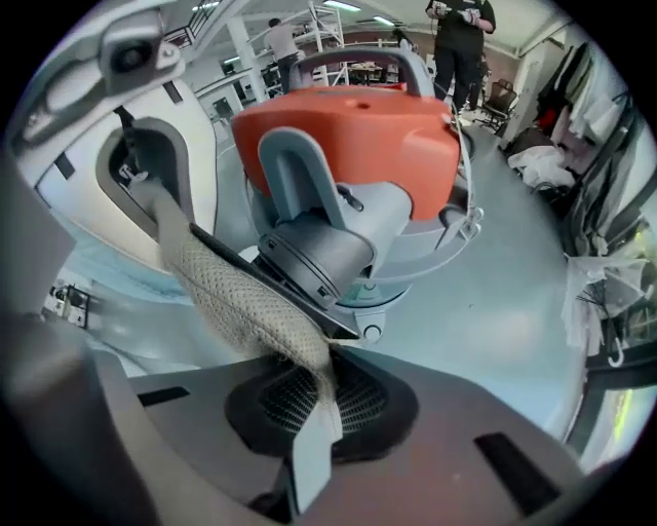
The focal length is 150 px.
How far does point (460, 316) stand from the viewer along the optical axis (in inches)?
14.64

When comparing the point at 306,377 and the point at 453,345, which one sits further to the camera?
the point at 453,345

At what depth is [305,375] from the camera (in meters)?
0.081

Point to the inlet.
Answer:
(313,258)

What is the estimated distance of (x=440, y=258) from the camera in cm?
13.3

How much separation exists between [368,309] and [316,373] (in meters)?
0.282

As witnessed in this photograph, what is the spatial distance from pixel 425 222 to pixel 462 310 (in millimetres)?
459

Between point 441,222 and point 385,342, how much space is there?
1.207 ft

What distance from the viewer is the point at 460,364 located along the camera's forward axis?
318 millimetres

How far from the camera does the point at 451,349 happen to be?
34.1cm

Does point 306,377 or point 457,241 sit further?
point 457,241

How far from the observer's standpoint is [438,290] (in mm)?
415

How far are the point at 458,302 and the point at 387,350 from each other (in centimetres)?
26.9

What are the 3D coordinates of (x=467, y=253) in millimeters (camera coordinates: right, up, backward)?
(500, 47, -447)

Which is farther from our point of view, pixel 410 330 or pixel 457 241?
pixel 410 330

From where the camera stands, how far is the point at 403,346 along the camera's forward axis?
1.214 feet

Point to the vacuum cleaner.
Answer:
[349, 135]

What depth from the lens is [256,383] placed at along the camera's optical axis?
55mm

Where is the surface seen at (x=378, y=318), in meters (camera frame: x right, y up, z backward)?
(0.115, -0.123, -0.341)

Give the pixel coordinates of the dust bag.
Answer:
[231, 293]
